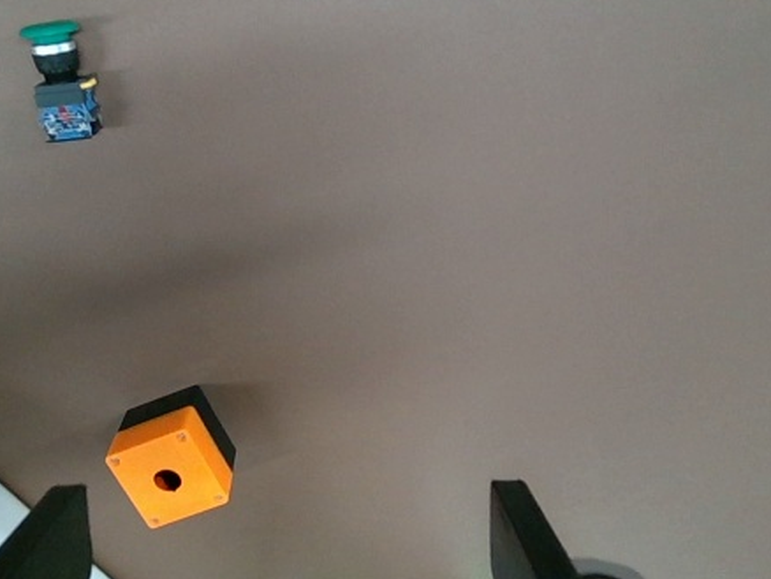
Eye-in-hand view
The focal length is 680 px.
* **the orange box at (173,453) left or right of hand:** left
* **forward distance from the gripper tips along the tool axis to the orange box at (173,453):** 35.3 centimetres
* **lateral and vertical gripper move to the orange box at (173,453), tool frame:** left: 11.2 centimetres, then down: 14.5 centimetres
